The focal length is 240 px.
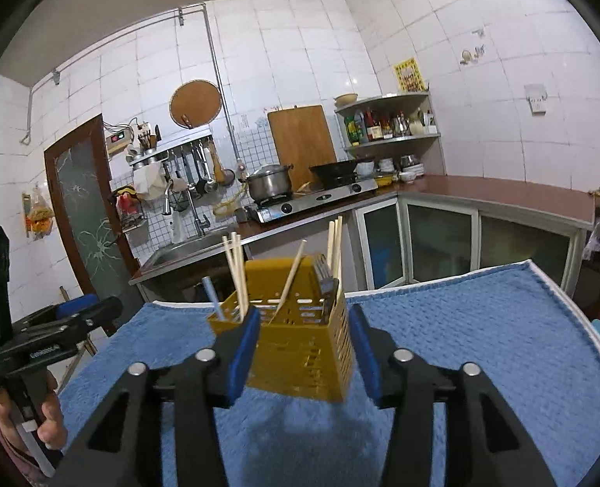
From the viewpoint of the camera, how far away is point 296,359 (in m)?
0.231

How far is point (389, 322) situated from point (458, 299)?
0.137 m

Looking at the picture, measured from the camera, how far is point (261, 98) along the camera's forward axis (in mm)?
1467

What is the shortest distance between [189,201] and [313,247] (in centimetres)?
86.9

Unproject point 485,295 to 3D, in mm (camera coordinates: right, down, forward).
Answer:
(332, 92, 328)

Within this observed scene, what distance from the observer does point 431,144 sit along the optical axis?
4.848 ft

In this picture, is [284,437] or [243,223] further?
[243,223]

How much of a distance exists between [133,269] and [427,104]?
8.009 feet

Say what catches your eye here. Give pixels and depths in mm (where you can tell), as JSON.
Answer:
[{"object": "blue towel", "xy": [477, 342], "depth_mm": 250}, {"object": "light straw-like stick", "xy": [213, 299]}]

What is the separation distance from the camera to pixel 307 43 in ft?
4.746

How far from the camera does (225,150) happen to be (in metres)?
1.466

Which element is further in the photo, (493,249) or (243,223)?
(243,223)

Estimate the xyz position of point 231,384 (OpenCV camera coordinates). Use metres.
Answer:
(-0.024, 0.049, 0.071)

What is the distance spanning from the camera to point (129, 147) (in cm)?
114.9

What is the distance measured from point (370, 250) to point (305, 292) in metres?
1.120

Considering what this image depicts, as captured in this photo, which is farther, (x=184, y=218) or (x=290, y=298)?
(x=184, y=218)

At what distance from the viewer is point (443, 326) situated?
30.7 centimetres

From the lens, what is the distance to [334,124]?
1677mm
